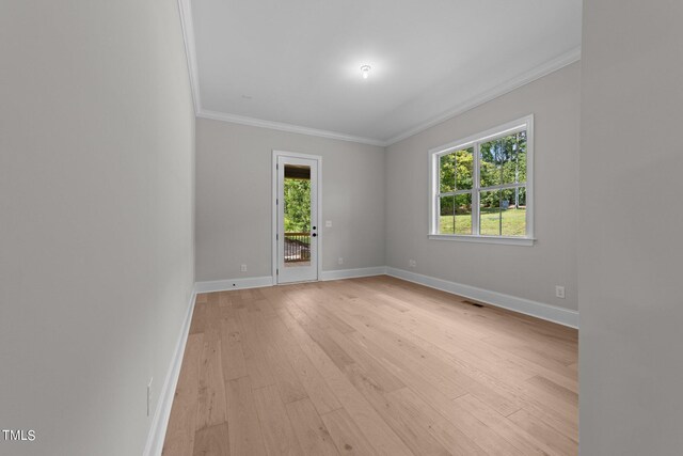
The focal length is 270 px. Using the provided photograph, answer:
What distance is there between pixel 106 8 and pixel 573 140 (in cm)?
370

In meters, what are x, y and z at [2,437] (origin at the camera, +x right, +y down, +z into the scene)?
(-0.43, 0.27, 0.34)

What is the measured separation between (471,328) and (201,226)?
13.1 feet

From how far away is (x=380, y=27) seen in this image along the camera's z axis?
246 cm

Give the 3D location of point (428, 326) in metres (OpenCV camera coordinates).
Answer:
(0.91, 1.03, 2.83)

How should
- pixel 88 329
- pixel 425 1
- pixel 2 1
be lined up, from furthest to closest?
pixel 425 1, pixel 88 329, pixel 2 1

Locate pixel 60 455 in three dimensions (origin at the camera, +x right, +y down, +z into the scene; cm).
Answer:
(-50, 41, 48)

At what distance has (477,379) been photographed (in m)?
1.87

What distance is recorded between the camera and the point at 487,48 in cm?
274

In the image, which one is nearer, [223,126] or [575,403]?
[575,403]

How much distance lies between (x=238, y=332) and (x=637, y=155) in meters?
2.94

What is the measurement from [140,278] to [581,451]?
1.64 meters

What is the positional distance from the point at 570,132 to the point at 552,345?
216 cm

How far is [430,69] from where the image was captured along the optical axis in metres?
3.12

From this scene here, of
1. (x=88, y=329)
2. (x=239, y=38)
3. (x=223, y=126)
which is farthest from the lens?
(x=223, y=126)

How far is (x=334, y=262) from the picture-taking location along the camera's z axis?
17.4 feet

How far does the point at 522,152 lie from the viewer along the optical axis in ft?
11.1

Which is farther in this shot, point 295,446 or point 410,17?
point 410,17

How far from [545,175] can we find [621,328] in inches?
115

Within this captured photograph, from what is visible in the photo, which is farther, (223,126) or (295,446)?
(223,126)

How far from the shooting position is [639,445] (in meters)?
0.72

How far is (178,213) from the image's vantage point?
2.20 meters

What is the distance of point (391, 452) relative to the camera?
49.7 inches
